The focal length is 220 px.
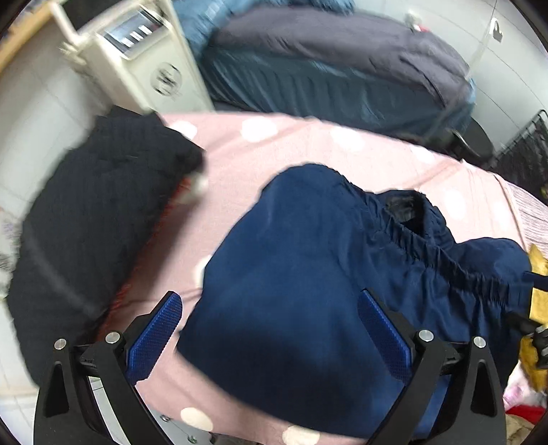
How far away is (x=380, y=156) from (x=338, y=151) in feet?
0.318

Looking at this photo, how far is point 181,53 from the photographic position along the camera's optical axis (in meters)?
0.721

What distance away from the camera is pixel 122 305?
13.50 inches

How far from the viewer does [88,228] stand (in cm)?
22.4

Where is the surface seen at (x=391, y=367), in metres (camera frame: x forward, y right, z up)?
(0.064, 0.048, -0.058)

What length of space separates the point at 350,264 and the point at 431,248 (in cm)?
9.5

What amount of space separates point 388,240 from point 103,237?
369 mm

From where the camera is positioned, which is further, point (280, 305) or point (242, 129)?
point (242, 129)

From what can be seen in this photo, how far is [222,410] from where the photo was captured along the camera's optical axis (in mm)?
276

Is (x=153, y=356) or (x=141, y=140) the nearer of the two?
(x=153, y=356)

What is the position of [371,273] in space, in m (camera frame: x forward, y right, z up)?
(0.231, 0.113, -0.058)

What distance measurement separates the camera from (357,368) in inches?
4.86

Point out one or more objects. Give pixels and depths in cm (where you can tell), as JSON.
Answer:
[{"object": "black knit garment", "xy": [103, 219], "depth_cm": 23.4}, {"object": "elastic waistband", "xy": [409, 243], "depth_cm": 21.4}, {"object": "pink polka-dot sheet", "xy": [271, 148], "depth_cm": 43.8}, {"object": "white appliance", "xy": [142, 58]}, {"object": "grey cover", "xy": [342, 51], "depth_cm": 60.1}]

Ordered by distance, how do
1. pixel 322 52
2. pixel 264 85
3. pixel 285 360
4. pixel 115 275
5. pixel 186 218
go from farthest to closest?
pixel 264 85 > pixel 322 52 > pixel 186 218 > pixel 115 275 > pixel 285 360

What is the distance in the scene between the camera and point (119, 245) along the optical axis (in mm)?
242

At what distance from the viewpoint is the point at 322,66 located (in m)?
0.722

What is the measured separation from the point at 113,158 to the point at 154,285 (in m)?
0.236

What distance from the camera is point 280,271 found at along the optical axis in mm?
159
